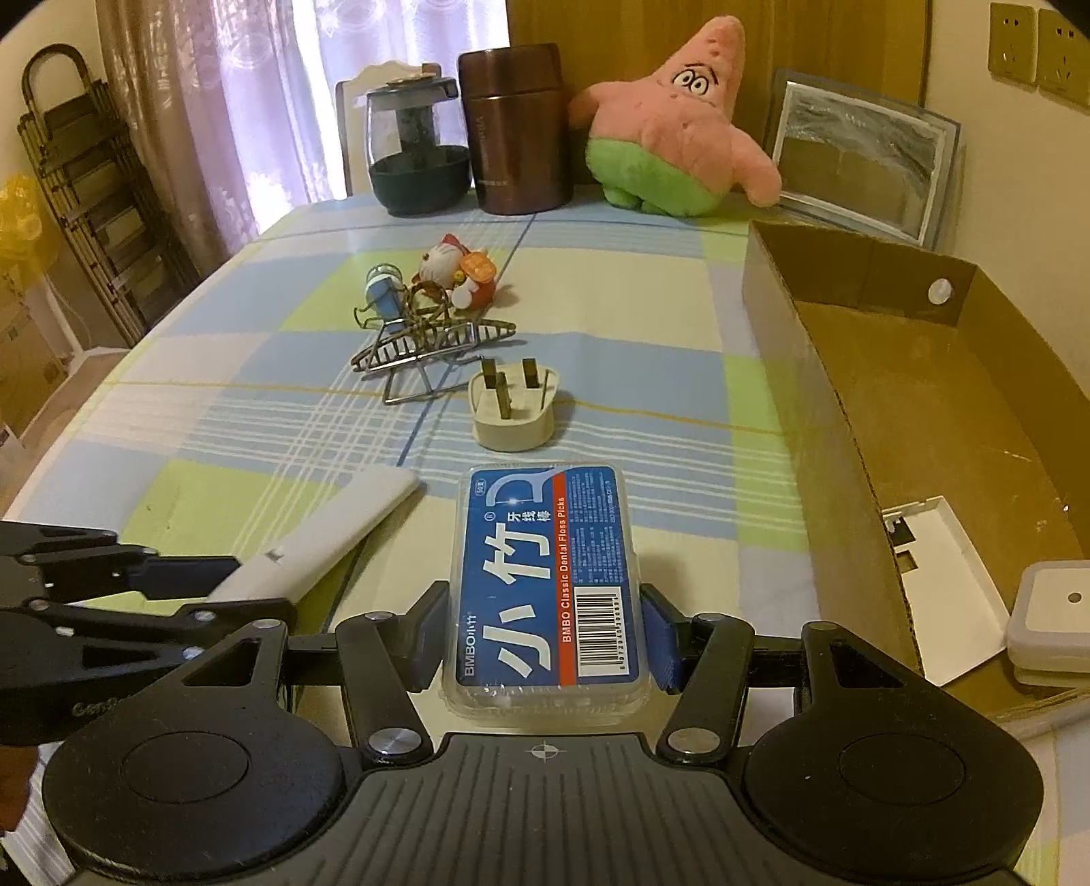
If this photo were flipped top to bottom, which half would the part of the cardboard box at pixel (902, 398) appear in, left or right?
Right.
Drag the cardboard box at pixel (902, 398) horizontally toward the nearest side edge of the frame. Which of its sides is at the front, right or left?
Right.
